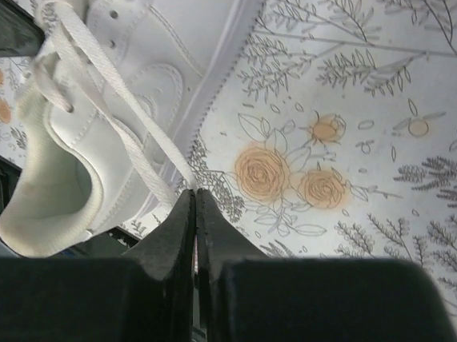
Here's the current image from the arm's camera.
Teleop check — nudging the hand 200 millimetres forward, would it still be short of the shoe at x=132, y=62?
No
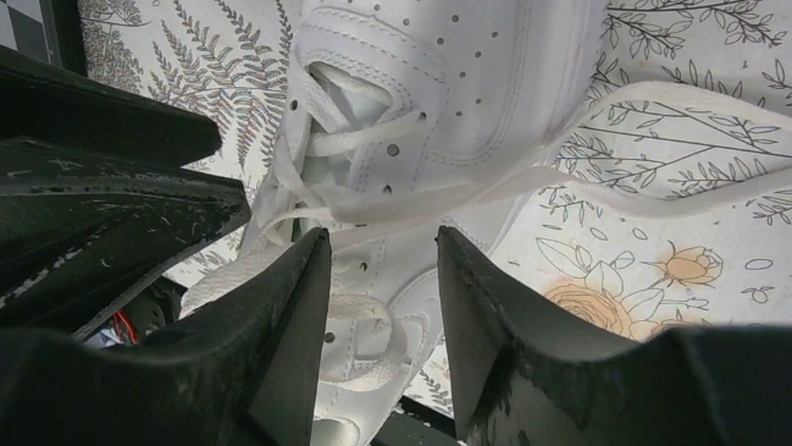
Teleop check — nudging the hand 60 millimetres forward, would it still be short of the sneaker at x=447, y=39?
No
